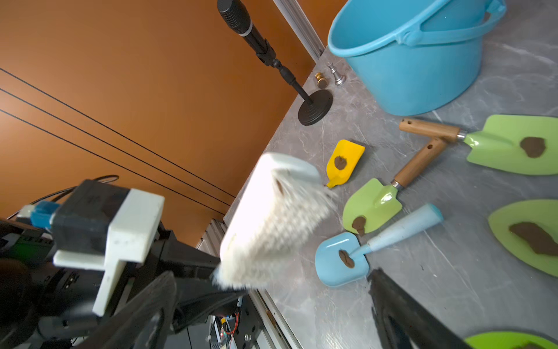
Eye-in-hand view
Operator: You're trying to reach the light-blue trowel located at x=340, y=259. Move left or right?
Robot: right
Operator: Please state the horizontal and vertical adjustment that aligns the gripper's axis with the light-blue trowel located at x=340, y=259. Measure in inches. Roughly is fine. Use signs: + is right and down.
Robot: [4, 7]
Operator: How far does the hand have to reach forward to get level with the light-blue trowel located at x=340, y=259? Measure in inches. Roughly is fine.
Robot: 7
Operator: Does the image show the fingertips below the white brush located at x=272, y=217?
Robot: yes
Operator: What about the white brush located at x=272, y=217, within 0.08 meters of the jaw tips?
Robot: yes
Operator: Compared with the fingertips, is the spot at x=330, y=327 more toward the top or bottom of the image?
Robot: bottom
